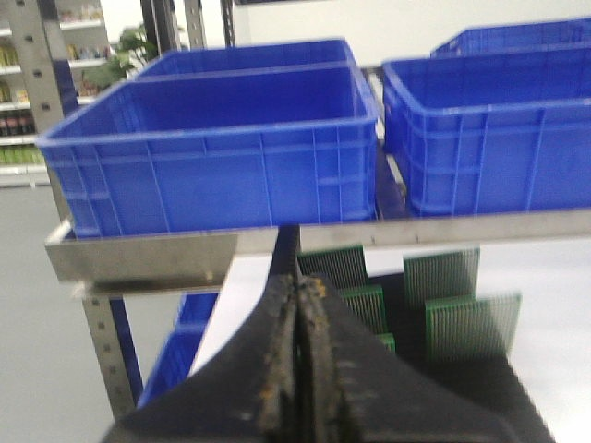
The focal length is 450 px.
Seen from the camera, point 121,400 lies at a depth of 87.7cm.
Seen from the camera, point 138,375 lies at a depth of 90.4cm.
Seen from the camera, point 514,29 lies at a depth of 172.5cm.
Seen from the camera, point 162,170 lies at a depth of 56.8cm.
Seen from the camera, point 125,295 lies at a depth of 65.5cm.
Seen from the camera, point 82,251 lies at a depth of 61.5cm.
